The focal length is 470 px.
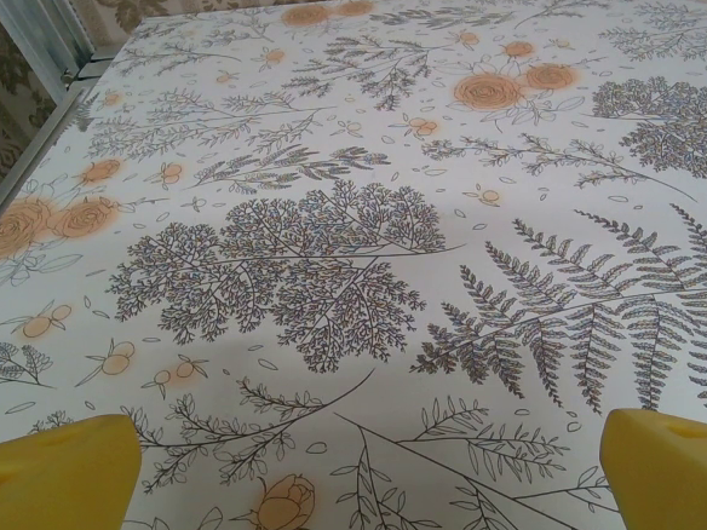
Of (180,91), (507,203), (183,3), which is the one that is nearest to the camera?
(507,203)

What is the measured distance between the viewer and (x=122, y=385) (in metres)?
0.186

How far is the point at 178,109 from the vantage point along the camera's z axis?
1.017ft

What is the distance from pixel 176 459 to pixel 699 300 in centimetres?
20.5

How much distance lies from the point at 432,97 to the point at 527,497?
0.743 ft

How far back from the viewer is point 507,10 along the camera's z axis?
0.351 m

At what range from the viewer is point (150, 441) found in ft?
0.560

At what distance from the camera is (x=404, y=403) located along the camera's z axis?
0.169 meters

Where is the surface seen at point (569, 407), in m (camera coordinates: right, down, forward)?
(0.075, 0.049, 0.161)

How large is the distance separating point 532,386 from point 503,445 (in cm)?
2.5

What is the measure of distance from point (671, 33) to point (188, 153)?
323 millimetres

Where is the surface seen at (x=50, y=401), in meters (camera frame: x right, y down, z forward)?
(-0.119, 0.053, 0.185)

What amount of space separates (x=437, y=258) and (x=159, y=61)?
0.282 metres

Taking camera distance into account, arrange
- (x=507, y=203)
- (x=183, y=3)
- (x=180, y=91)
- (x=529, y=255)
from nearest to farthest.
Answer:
(x=529, y=255) → (x=507, y=203) → (x=180, y=91) → (x=183, y=3)

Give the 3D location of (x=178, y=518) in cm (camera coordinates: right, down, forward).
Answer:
(-5.7, 8.2, 15.3)

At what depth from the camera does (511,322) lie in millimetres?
184

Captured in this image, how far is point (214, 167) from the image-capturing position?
26.7cm

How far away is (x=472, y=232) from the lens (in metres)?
0.215

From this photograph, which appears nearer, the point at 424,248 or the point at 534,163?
the point at 424,248

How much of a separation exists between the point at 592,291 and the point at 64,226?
0.849ft

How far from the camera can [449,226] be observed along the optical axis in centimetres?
22.0

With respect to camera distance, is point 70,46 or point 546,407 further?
point 70,46

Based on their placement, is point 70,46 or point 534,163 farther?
point 70,46
